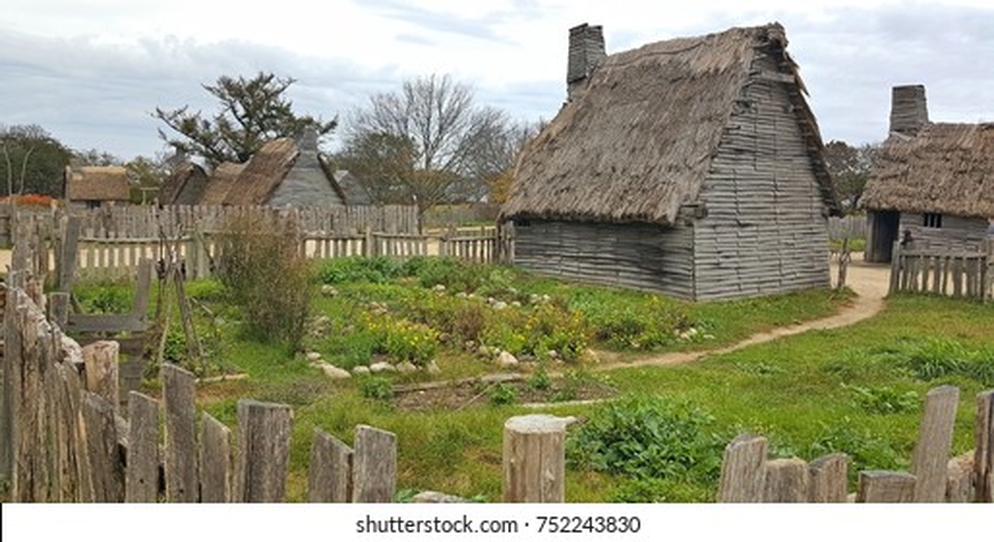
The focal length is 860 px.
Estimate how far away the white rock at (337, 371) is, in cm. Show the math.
Edge pixels: (320, 366), (350, 377)
Actual span ~ 37.9 cm
Apparent span = sqrt((350 - 320)**2 + (377 - 366)**2) = 32 px
Depth = focal length * actual span / apparent span = 860 * 37.9 / 32 = 1018.6 cm
